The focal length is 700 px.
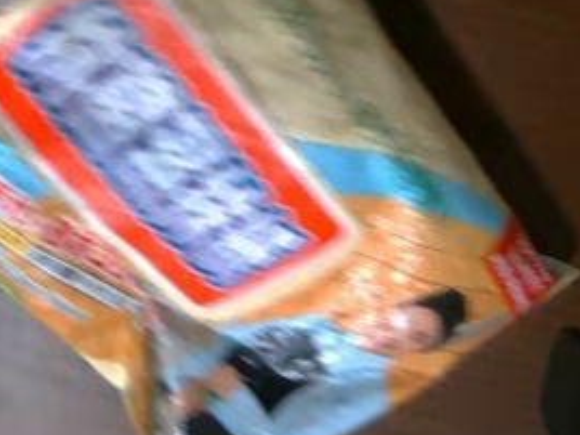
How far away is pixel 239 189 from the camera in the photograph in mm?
157

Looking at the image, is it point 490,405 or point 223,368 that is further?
point 490,405

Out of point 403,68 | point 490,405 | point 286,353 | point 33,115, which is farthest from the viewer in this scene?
point 490,405

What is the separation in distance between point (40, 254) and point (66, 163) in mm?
29

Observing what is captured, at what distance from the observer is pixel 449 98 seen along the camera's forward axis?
19.7 centimetres

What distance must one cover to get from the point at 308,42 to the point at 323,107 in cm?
1.4

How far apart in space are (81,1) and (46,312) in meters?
0.086

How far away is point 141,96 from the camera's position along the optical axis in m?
0.143

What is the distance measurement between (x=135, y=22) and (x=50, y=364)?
12.6 centimetres

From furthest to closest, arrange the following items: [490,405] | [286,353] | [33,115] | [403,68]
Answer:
[490,405]
[286,353]
[403,68]
[33,115]

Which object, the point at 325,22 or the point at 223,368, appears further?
the point at 223,368

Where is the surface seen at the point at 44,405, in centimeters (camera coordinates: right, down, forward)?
(-8.0, 6.2, 22.4)

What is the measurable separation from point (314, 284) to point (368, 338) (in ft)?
0.073

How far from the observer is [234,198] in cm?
15.8

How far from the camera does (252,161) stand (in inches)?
6.06

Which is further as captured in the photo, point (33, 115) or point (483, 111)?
point (483, 111)

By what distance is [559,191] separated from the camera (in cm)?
21.6

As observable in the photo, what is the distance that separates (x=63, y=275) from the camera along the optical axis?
17.0cm

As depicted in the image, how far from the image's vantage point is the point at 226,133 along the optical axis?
5.89 inches

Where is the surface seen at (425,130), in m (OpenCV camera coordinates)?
(0.030, -0.020, 0.166)

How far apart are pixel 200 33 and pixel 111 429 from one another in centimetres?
14.8

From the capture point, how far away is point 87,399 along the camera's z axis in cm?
22.5

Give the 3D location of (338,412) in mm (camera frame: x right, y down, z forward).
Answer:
(12, 51, 198)
